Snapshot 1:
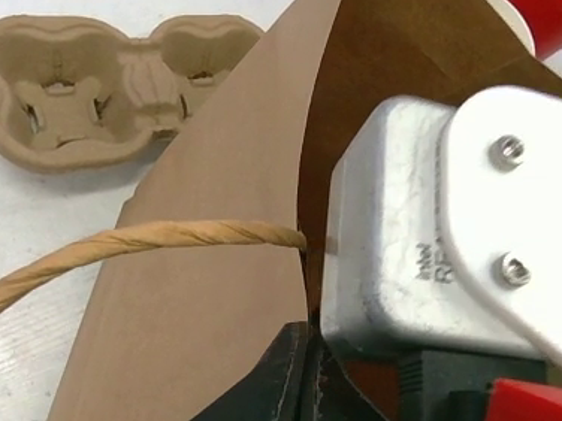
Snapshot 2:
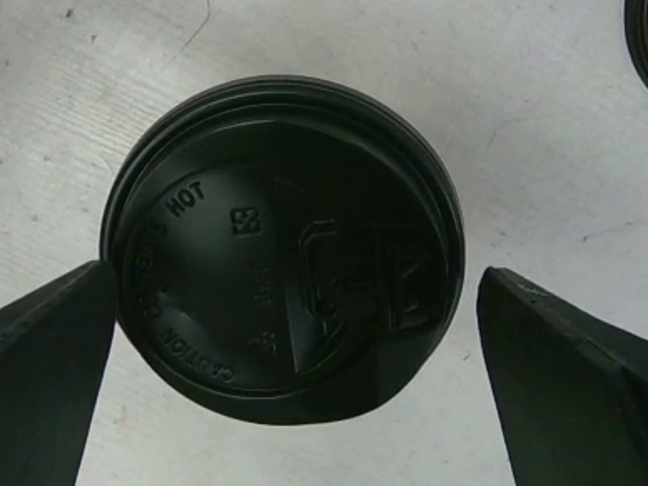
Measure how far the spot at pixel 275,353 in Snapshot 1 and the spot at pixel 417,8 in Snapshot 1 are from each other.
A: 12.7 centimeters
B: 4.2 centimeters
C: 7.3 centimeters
A

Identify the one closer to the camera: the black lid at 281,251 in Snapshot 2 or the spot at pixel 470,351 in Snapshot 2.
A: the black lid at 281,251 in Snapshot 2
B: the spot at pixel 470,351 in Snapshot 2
A

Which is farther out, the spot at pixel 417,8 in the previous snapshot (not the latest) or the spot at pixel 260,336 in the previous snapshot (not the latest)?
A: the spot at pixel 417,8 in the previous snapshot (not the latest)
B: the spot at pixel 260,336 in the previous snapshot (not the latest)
A

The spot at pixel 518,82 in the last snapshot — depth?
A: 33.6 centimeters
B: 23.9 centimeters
B

